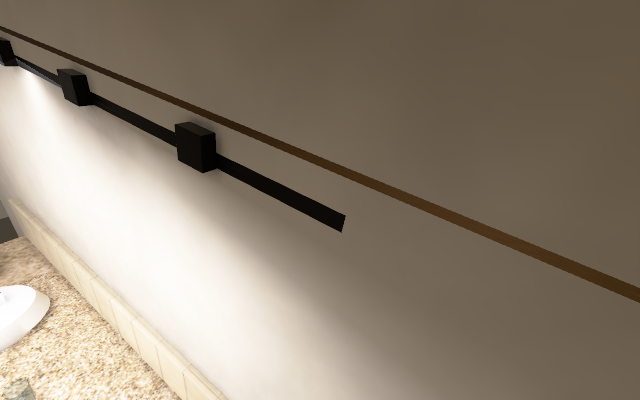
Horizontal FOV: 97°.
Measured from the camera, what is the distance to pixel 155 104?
641 millimetres

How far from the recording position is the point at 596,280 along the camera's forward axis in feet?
1.034

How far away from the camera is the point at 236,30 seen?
0.450m

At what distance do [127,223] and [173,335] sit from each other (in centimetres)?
50.6

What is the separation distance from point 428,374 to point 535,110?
0.447 m

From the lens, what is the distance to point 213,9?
45.9cm

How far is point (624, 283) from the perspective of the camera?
303 mm

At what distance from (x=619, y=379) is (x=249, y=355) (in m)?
0.804

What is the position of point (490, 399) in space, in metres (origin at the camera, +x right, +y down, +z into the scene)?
(0.267, 0.312, 0.448)

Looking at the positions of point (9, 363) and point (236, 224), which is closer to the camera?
point (236, 224)

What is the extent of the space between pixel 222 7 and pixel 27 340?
1890mm

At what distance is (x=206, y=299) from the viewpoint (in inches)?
34.29

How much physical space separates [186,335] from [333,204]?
0.949m

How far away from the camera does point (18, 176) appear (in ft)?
5.244

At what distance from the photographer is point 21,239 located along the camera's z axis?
192.7 cm

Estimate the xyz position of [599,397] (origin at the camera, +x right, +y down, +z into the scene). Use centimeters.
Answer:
(35.0, 24.8, 35.9)

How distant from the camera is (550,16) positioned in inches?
10.24

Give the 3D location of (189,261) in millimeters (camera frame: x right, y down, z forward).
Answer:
(-382, 180, 838)

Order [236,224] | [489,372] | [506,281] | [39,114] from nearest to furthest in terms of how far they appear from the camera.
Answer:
1. [506,281]
2. [489,372]
3. [236,224]
4. [39,114]

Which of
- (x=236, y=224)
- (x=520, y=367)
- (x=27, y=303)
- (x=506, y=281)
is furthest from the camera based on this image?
(x=27, y=303)

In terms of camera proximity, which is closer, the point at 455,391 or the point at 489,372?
the point at 489,372

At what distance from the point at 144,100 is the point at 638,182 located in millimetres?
831
